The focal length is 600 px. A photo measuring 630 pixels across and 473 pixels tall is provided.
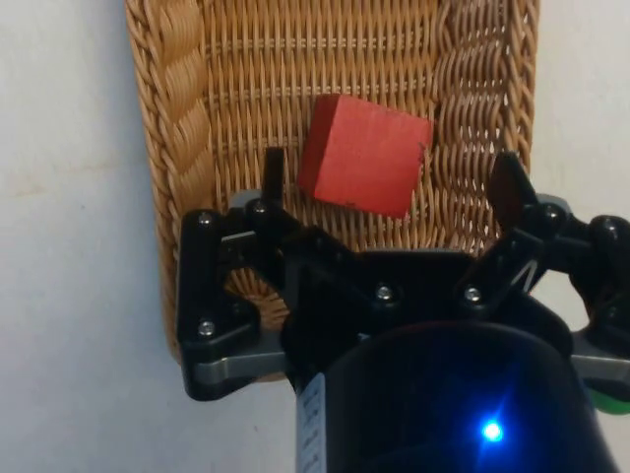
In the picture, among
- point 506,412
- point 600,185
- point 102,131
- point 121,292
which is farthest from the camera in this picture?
point 600,185

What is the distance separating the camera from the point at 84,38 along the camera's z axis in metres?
0.308

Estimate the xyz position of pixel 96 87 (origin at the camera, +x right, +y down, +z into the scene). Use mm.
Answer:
(-115, -83, 315)

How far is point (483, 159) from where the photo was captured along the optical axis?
318 mm

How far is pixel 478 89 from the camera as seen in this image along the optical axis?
1.037 feet

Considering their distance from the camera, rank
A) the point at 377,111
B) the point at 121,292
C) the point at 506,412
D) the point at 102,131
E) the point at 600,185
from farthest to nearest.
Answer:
the point at 600,185
the point at 121,292
the point at 102,131
the point at 377,111
the point at 506,412

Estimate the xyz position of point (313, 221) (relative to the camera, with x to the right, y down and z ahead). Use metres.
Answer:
(-0.002, -0.015, 0.344)

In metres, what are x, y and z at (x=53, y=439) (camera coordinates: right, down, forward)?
(-0.160, 0.116, 0.366)

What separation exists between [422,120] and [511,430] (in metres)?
0.209

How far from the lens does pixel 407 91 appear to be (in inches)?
13.27

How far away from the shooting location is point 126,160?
1.077ft

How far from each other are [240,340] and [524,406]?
6.8cm

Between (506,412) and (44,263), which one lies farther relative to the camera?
(44,263)

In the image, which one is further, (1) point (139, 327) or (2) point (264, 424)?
(2) point (264, 424)

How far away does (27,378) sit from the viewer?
0.353m

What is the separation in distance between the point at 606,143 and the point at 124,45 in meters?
0.291

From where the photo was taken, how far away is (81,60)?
1.018 feet

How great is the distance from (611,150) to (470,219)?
0.114 m

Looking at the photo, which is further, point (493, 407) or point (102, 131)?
point (102, 131)

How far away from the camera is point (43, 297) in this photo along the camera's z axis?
341 millimetres

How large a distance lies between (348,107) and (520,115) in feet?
0.297

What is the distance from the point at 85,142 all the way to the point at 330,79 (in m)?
0.136

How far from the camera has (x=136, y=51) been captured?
10.10 inches
